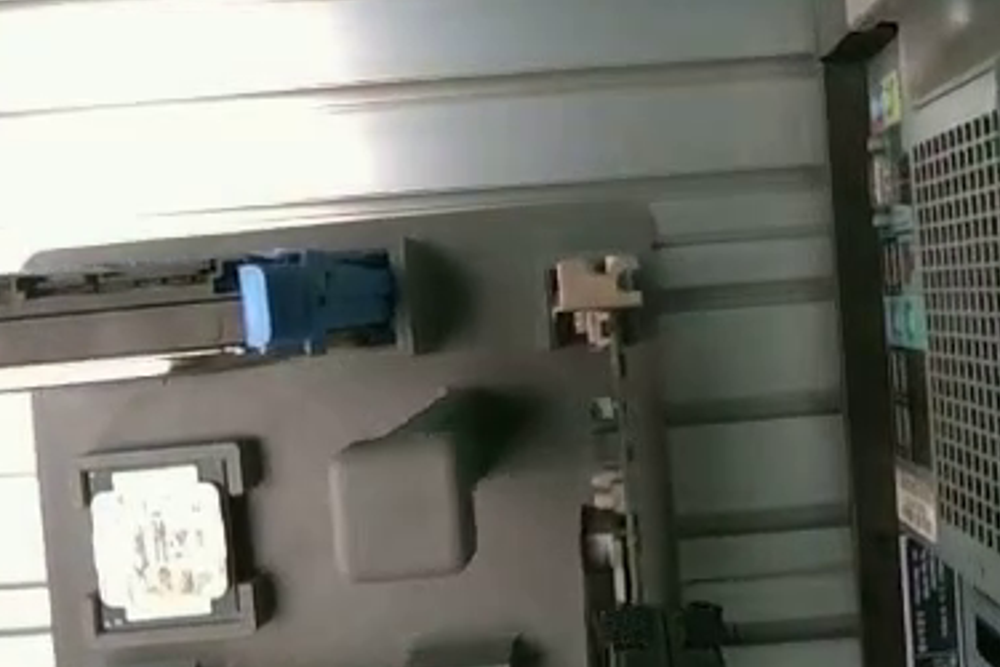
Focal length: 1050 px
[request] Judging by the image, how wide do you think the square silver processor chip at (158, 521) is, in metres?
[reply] 0.044 metres.
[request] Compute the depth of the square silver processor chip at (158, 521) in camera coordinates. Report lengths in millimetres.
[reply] 348 millimetres.
